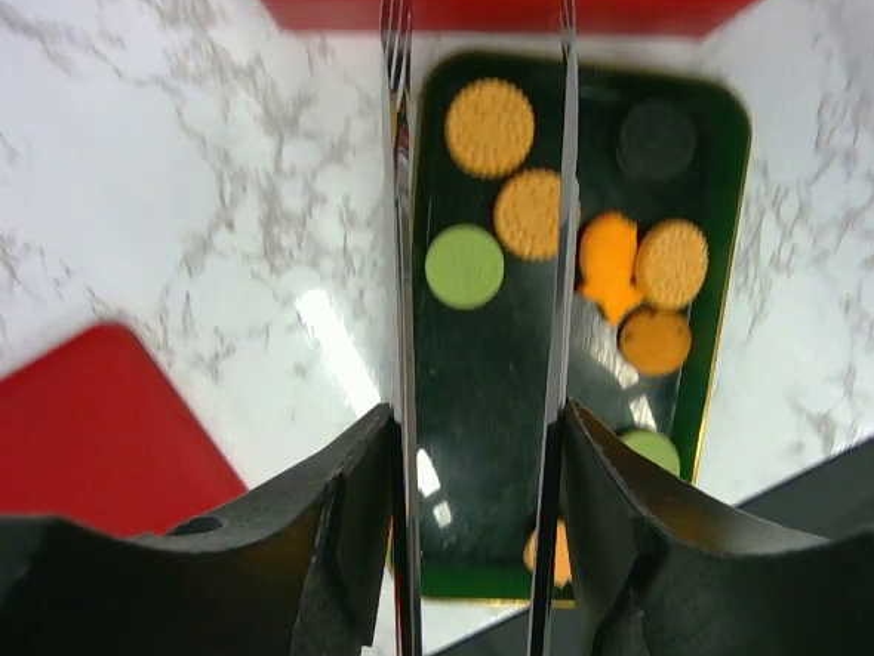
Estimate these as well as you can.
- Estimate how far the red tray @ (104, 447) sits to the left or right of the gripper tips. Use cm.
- 21.4 cm to the left.
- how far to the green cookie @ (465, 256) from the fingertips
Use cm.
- 18.6 cm.
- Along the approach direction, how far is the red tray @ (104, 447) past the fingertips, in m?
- 0.081 m.
